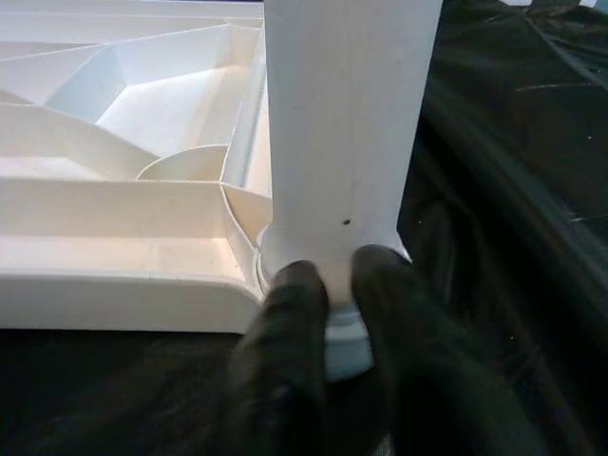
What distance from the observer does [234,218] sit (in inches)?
5.42

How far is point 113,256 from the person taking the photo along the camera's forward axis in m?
0.142

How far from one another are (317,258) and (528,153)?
17.4 centimetres

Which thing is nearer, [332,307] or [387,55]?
[387,55]

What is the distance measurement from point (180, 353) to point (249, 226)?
0.150ft

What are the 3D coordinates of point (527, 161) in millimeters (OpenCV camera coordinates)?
(121, -33, 208)

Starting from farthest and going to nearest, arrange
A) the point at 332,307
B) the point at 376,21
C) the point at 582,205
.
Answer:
1. the point at 582,205
2. the point at 332,307
3. the point at 376,21

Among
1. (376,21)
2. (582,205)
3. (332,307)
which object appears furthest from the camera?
(582,205)

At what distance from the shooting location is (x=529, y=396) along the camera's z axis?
0.117 meters

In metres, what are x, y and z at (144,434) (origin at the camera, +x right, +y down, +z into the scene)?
(-0.044, 0.058, 0.104)

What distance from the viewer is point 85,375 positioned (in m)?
0.113

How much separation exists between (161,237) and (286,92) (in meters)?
0.092

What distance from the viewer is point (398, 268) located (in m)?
0.080

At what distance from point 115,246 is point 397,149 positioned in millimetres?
113

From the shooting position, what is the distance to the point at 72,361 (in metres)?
0.117

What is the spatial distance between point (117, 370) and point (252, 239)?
2.19 inches

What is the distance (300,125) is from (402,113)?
22mm

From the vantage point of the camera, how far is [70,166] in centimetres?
17.6

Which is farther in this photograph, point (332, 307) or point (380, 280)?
point (332, 307)

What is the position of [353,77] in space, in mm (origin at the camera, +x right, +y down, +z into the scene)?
(10, -29, 76)

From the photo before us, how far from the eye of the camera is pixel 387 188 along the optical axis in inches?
3.61

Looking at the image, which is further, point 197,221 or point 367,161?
point 197,221

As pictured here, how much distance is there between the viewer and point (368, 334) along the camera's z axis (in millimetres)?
71
